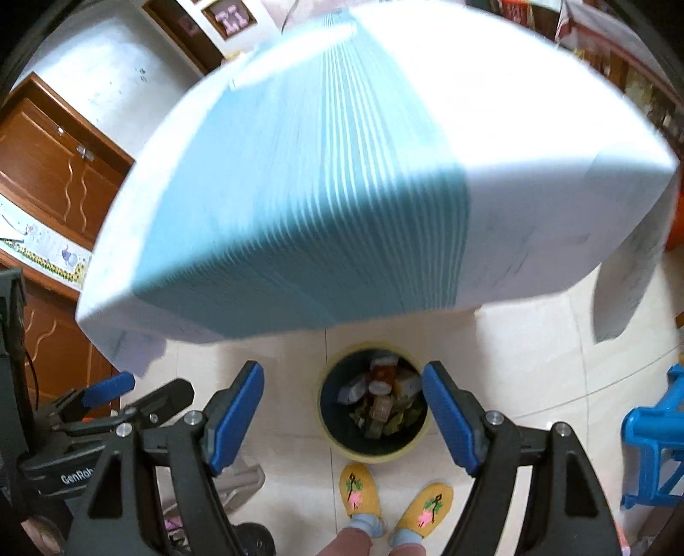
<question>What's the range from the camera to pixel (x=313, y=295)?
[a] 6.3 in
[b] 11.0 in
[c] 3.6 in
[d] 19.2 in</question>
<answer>a</answer>
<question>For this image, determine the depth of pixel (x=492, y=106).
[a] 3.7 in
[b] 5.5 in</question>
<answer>a</answer>
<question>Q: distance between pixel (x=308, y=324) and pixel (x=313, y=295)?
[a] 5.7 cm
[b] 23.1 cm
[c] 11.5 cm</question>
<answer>a</answer>
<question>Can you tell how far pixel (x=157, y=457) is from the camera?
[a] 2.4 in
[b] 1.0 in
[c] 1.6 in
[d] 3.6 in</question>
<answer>a</answer>
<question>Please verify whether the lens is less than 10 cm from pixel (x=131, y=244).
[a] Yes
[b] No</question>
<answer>b</answer>
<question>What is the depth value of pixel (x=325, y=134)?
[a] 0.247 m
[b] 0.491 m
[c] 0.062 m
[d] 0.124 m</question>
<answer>d</answer>
